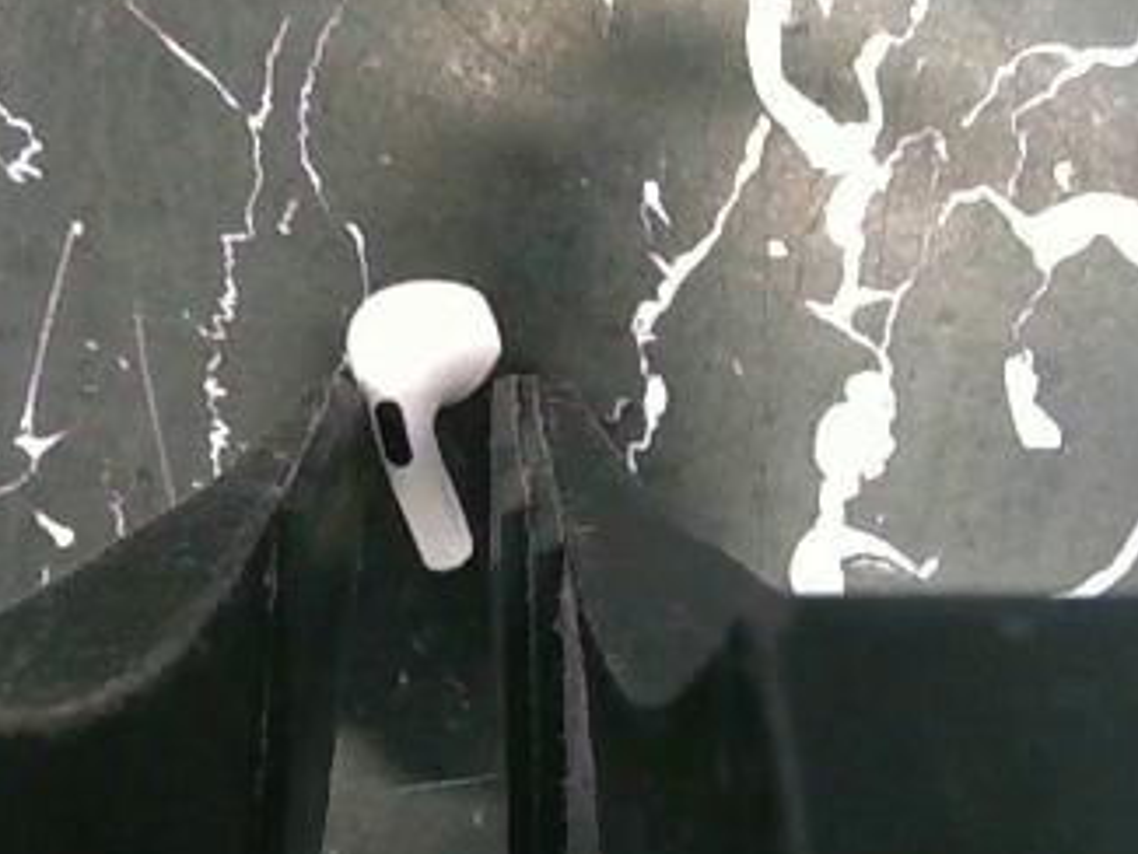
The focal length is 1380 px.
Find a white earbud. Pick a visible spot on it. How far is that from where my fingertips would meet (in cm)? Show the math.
Where the fingertips would meet: pixel (424, 403), depth: about 14.9 cm
White earbud: pixel (421, 337), depth: about 15.5 cm
Ahead = object depth - fingertip depth = 15.5 - 14.9 = 0.6 cm
Right of the fingertips: about -0.1 cm
Down from the fingertips: about -0.7 cm
Distance = sqrt(ahead^2 + right^2 + down^2) = sqrt(0.6^2 + (-0.1)^2 + (-0.7)^2) = 0.9 cm
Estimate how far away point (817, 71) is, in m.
0.15
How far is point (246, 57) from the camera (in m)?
0.16
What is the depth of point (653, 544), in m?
0.09
